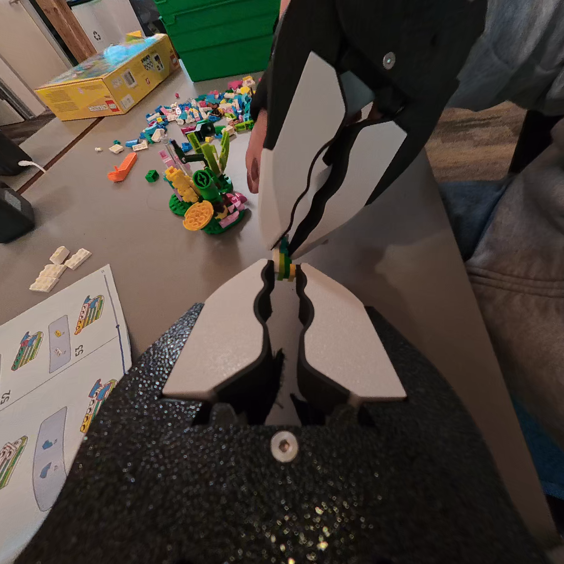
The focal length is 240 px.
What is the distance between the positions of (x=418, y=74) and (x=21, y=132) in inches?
185.13

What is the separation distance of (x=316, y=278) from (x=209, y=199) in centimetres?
15.7

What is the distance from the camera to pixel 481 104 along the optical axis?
232 mm

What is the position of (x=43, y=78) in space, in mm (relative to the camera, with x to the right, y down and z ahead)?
(-3348, -2853, 3324)

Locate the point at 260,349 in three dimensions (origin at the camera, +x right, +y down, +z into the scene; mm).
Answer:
(-7, 22, 75)

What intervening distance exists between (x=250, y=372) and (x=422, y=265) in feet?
0.553

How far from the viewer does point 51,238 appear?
0.958 ft

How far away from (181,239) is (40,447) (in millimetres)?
185

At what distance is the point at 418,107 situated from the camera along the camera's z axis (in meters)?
0.120

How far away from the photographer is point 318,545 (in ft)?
0.124

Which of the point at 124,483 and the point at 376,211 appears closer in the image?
the point at 124,483

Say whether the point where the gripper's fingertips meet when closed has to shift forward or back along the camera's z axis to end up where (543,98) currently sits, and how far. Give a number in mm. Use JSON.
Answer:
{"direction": "forward", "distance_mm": 82}

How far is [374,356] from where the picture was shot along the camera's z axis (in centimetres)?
7.4

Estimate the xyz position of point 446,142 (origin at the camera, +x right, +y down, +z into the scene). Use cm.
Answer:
(97.7, -83.2, 140.7)

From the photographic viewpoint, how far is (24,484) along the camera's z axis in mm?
135

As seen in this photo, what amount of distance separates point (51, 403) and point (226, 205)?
0.211 meters

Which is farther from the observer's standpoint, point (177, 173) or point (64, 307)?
point (64, 307)

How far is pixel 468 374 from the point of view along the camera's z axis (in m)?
0.138

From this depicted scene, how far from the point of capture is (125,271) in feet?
0.777

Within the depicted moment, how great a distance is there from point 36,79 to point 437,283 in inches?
213.67

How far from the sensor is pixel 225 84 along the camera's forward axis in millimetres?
485

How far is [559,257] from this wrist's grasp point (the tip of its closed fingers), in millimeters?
218

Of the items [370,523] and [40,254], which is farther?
[40,254]

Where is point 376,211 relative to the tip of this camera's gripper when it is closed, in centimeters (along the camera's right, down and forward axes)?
(8.8, -5.7, 7.8)

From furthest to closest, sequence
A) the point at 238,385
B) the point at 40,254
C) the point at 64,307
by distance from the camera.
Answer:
the point at 40,254
the point at 64,307
the point at 238,385

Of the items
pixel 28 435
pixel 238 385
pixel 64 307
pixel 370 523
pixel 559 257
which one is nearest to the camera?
pixel 370 523

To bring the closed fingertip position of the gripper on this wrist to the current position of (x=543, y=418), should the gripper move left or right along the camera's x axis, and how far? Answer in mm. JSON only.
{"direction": "right", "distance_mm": 183}
